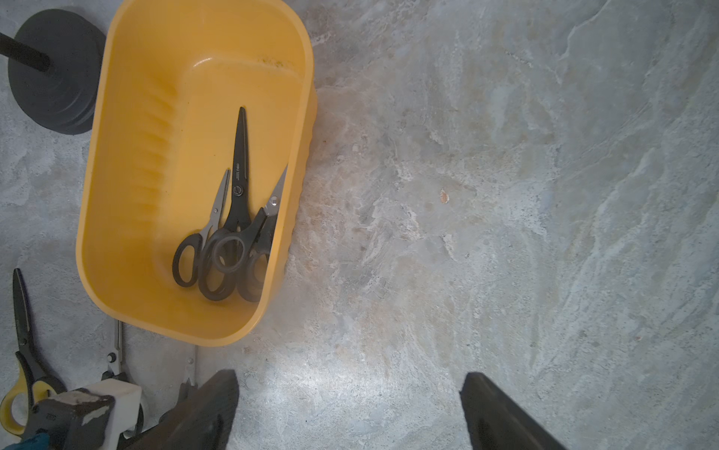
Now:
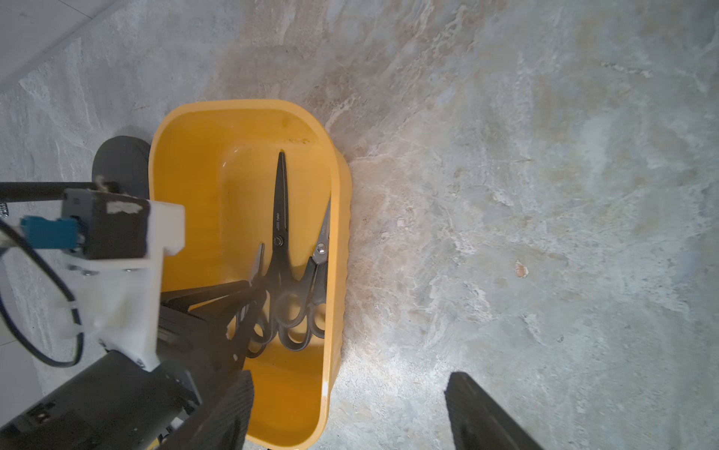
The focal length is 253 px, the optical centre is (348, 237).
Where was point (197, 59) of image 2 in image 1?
out of view
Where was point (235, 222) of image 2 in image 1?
[190, 128]
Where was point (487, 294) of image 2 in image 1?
[418, 216]
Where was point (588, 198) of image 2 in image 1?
[492, 145]
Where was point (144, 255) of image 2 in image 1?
moved
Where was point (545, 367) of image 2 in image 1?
[455, 279]
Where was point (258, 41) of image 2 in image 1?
out of view
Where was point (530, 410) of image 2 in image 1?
[441, 318]
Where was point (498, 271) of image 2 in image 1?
[427, 197]
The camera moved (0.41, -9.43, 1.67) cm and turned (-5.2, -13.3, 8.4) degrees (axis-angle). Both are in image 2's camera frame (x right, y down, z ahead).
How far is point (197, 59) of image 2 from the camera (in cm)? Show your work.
In image 1: out of view, so can't triangulate
Estimated depth ≈ 25.5 cm
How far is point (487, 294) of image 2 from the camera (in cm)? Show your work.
In image 1: (418, 216)
Lens distortion: small
With the camera's turn undone = (418, 216) rotated by (5.2, 13.3, -8.4) degrees = (482, 174)
Shift in y = 174 - 294 = -120 px
Pixels from centre = 174 - 237 = -63 px
Depth = (focal length × move down - pixels from centre × move ahead) / shift = (253 × (-9.43) - (-63) × 1.67) / (-120) = (-2385.79 - (-105.21)) / (-120) = -2280.58 / (-120) = 19.0 cm
